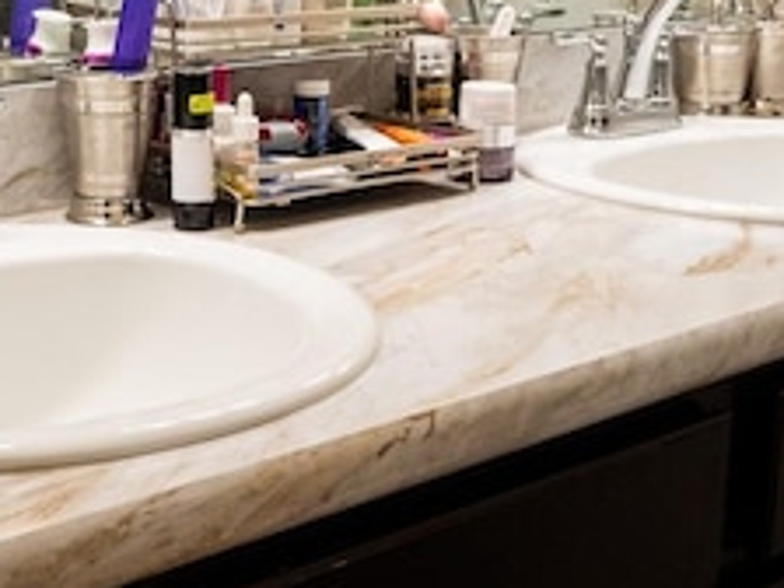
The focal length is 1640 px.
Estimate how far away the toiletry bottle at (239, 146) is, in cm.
131.7
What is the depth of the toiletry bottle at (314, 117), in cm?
142.3
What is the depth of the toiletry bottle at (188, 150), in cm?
129.8
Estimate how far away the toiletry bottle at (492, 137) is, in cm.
151.4
